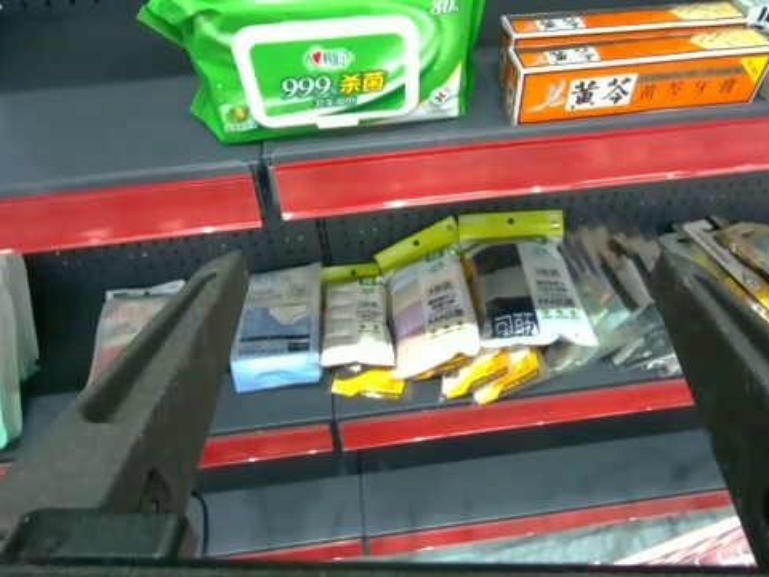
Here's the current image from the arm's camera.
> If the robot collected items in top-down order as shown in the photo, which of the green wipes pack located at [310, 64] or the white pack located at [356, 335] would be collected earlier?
The green wipes pack
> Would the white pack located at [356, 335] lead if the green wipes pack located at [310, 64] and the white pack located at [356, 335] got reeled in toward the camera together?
No
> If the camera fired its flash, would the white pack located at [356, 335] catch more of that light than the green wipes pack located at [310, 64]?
No
